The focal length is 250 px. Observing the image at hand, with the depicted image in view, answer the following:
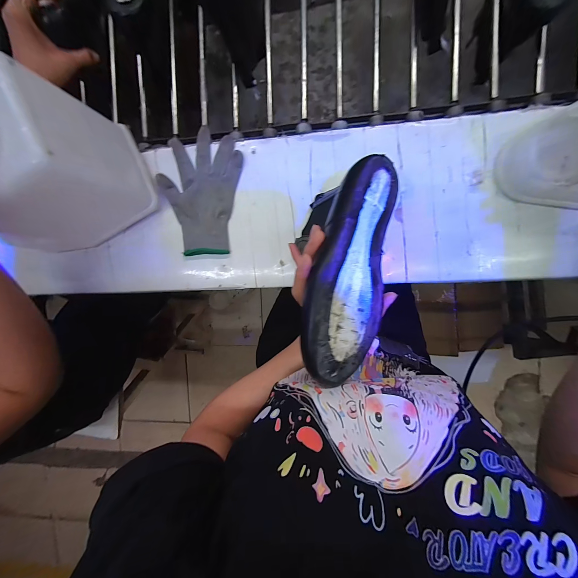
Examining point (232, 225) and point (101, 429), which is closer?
point (232, 225)

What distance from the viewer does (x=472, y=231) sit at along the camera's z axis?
14.16 inches

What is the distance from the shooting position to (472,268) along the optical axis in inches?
14.32

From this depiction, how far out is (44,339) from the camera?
370mm

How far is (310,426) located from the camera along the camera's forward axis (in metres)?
0.196

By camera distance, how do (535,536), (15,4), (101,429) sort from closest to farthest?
1. (535,536)
2. (15,4)
3. (101,429)

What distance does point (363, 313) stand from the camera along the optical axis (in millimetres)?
234

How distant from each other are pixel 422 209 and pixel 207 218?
1.071 ft

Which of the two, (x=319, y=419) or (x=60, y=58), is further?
(x=60, y=58)

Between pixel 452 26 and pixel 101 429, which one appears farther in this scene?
pixel 101 429

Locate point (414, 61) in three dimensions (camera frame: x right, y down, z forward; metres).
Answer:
(0.194, -0.351, 0.386)

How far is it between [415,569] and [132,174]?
0.501m

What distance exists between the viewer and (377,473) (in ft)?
0.601

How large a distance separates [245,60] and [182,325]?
918 millimetres

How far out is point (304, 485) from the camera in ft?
0.533

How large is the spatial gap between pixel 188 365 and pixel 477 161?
4.382 feet

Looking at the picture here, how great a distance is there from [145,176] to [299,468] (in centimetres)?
43.1

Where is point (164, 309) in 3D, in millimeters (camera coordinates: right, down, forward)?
(-445, 72, 894)

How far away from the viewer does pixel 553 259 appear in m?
0.347

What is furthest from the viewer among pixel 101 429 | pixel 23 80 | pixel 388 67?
pixel 101 429

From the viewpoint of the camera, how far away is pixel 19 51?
340 mm

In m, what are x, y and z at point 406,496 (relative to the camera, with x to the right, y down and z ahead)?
(0.082, 0.145, 0.175)

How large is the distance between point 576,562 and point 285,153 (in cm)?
46.3
